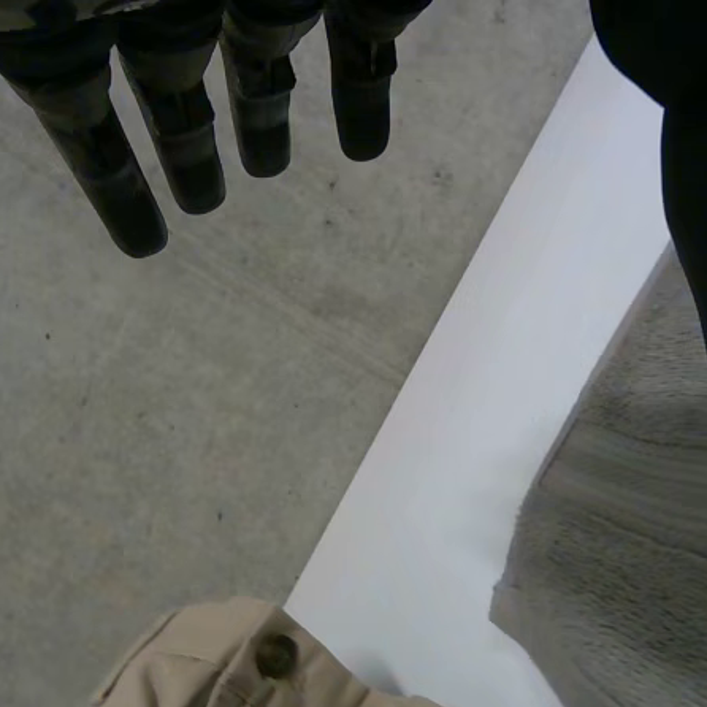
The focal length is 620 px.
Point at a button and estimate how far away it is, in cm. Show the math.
Pixel: (278, 653)
Endpoints: (275, 633), (275, 679)
Apparent span = 679 - 633 = 46 px
Physical span ≈ 1.9 cm
Distance from the camera = focal length * physical span / apparent span = 620 * 1.9 / 46 = 25.6 cm
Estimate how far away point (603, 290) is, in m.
0.364
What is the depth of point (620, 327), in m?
0.324
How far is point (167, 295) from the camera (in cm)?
59.6
